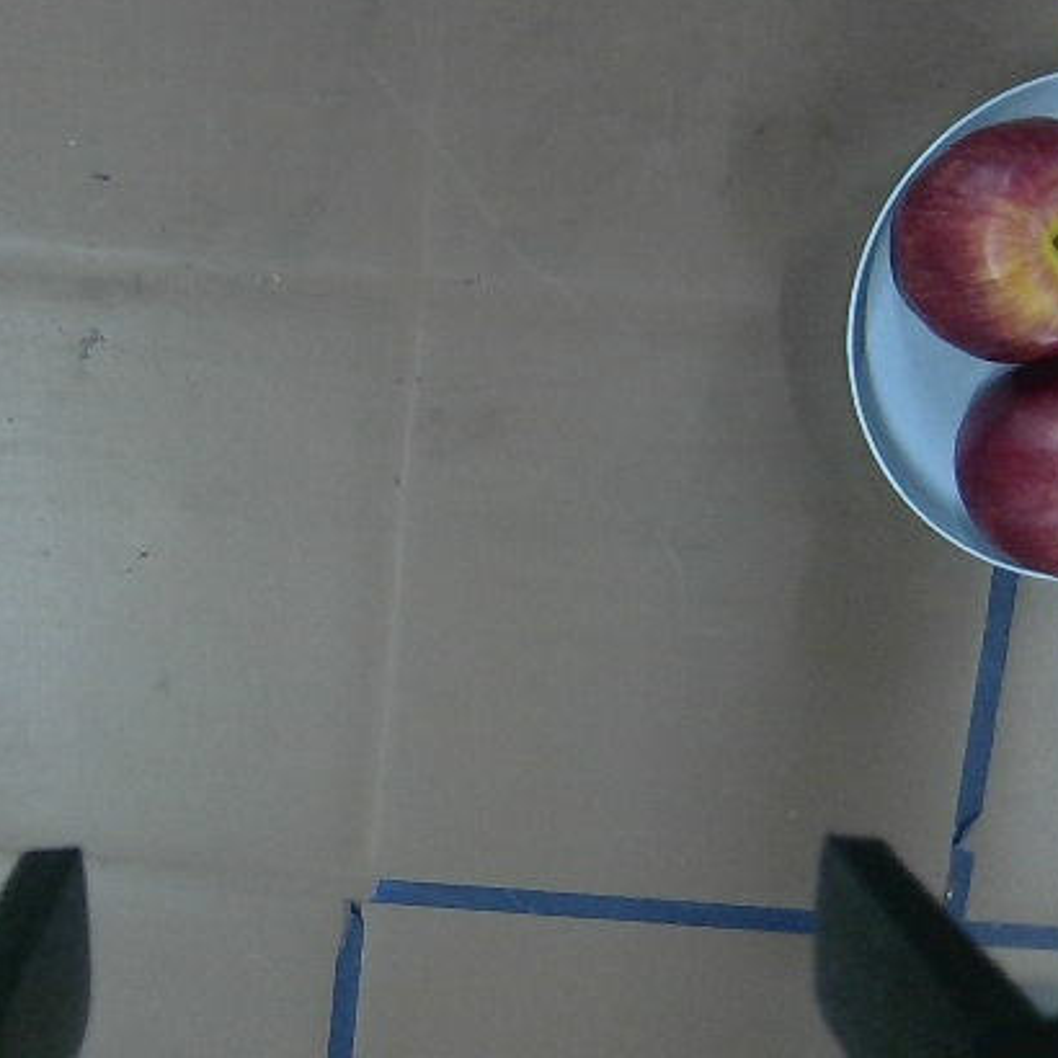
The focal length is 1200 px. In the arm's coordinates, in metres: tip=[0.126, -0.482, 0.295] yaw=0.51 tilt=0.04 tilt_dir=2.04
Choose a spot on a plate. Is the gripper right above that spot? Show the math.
Plate: at (914, 385)
Going straight down, the gripper lands at: (394, 548)
Error right in the picture ≈ 0.190 m
Error up in the picture ≈ 0.057 m
Picture right, in the arm's axes = (cos(yaw), sin(yaw)) = (cos(0.51), sin(0.51)) = (0.873, 0.488)
Picture up, in the arm's axes = (-sin(yaw), cos(yaw)) = (-0.488, 0.873)
Move = error right × picture right + error up × picture up = 0.190 × (0.873, 0.488) + 0.057 × (-0.488, 0.873) = (0.138, 0.142) m
Goal = tip + move = (0.126, -0.482) + (0.138, 0.142) = (0.264, -0.340) m
Length of the move = √(0.138² + 0.142²) = 0.198 m
Lined up (within 0.02 m)? 0.198 ≥ 0.02, so no
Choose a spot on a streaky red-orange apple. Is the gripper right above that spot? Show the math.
Streaky red-orange apple: at (1030, 233)
Going straight down, the gripper lands at: (394, 548)
Error right in the picture ≈ 0.196 m
Error up in the picture ≈ 0.104 m
Picture right, in the arm's axes = (cos(yaw), sin(yaw)) = (cos(0.51), sin(0.51)) = (0.873, 0.488)
Picture up, in the arm's axes = (-sin(yaw), cos(yaw)) = (-0.488, 0.873)
Move = error right × picture right + error up × picture up = 0.196 × (0.873, 0.488) + 0.104 × (-0.488, 0.873) = (0.120, 0.186) m
Goal = tip + move = (0.126, -0.482) + (0.120, 0.186) = (0.246, -0.296) m
Length of the move = √(0.120² + 0.186²) = 0.221 m
Lined up (within 0.02 m)? 0.221 ≥ 0.02, so no
